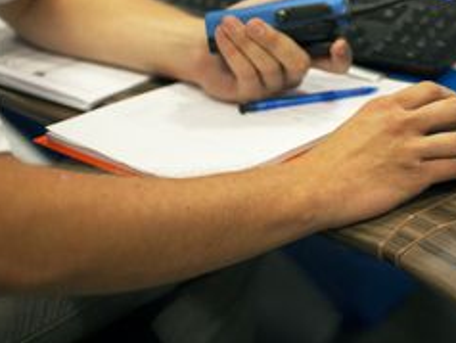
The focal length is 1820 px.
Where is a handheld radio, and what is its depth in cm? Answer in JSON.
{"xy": [320, 14], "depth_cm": 148.1}
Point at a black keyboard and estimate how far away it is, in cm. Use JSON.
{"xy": [370, 33], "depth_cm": 159.3}
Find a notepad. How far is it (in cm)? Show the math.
Position in the image: (204, 131)
Opposite edges: (43, 142), (407, 85)
Apparent size = sqrt((407 - 43)^2 + (142 - 85)^2) = 368 px
True size ≈ 29.3 cm
Distance from the camera = focal length * true size / apparent size = 1820 * 29.3 / 368 = 144.9 cm
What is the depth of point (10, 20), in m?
1.611
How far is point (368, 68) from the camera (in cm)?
157.4
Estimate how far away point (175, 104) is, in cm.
150.1
